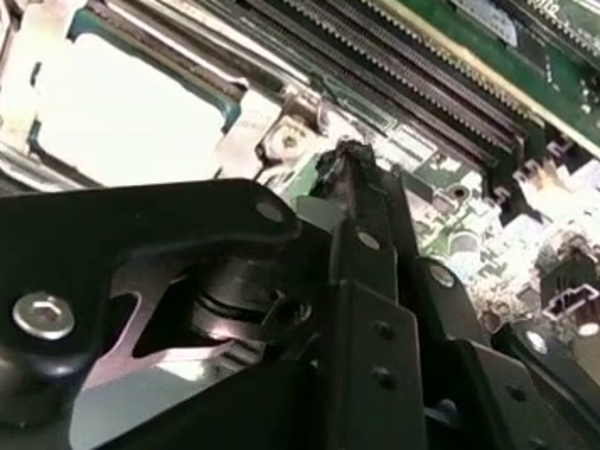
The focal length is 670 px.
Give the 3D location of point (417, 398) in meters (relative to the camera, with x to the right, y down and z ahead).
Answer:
(0.015, 0.022, 0.083)

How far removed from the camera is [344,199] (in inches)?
5.47

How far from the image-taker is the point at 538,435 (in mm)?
85

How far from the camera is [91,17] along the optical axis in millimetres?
151

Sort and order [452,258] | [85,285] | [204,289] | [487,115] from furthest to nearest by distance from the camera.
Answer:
[452,258] > [487,115] > [204,289] > [85,285]

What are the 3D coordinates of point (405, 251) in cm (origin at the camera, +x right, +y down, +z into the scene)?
(2.1, 0.5, 13.0)

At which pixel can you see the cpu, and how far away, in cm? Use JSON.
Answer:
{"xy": [122, 107], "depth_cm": 16.4}

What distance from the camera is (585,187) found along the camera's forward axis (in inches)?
5.66

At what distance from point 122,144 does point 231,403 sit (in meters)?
0.11

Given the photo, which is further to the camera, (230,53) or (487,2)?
(230,53)

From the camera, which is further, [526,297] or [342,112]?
[526,297]

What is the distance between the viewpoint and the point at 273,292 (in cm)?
11.4

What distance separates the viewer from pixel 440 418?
0.309 ft

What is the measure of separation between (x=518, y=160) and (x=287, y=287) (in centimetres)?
6.9

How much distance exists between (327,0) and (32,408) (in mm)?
101

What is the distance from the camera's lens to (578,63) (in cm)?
13.6

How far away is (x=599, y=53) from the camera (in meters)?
0.14

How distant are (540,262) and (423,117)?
6.0cm
